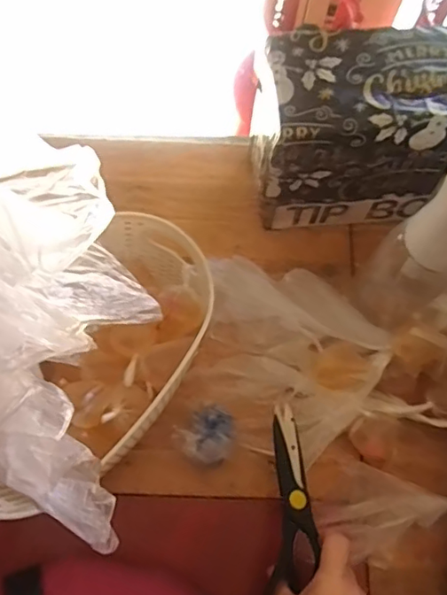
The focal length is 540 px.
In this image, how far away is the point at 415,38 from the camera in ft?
1.632

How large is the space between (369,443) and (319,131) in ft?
0.956

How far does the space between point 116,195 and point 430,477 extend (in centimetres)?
45.5

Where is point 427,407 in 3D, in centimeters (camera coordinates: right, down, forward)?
(20.0, 11.0, 53.5)

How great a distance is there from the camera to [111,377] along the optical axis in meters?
0.495

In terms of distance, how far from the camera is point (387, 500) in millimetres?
507

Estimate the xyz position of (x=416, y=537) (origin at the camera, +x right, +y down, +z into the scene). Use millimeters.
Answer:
(186, 233, 517)

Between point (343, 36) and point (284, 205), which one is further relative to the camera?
point (284, 205)

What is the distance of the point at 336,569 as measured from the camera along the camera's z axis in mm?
409

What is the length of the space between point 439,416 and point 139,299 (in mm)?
363

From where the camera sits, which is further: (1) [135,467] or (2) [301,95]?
(1) [135,467]

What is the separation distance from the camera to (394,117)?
0.466 metres

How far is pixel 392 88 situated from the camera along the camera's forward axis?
0.478 metres

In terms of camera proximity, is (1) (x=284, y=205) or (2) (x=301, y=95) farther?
(1) (x=284, y=205)

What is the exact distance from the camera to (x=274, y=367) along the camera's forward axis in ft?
1.774

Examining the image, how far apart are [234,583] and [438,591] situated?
19.2 cm

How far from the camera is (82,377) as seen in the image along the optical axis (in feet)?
1.632

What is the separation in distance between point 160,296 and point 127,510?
21.3 cm

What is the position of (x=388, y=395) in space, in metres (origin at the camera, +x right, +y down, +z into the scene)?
(0.167, 0.101, 0.549)

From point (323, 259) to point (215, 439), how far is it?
9.36 inches

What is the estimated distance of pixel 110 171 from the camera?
0.632 meters
